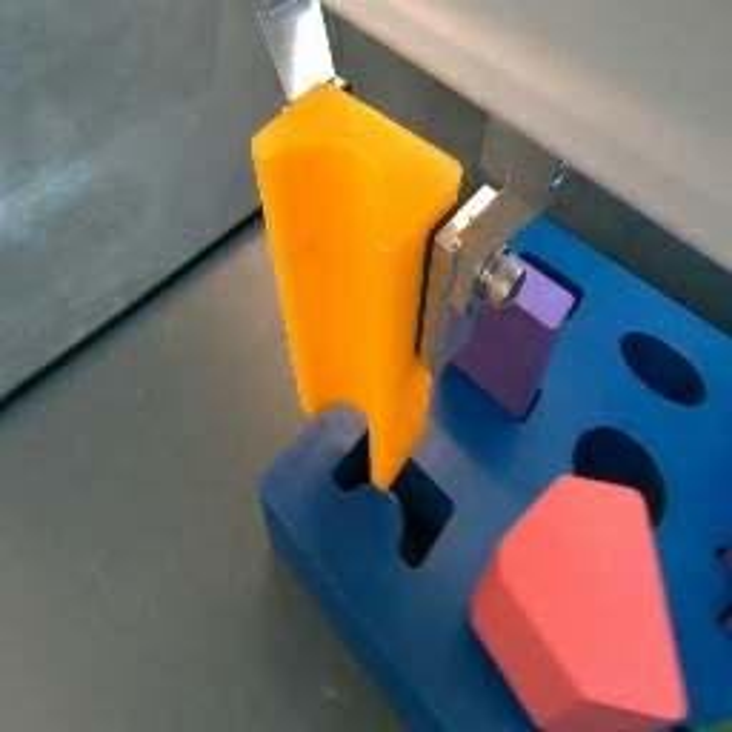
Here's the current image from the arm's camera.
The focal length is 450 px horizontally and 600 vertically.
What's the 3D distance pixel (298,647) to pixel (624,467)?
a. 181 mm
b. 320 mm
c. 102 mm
a
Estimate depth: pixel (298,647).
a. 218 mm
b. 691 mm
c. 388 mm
a
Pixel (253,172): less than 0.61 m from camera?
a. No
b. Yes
b
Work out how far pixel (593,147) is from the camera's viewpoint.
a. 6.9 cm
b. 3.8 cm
a
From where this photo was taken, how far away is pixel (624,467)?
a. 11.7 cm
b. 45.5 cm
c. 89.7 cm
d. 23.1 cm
d
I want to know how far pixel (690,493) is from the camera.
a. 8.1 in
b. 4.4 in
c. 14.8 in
a
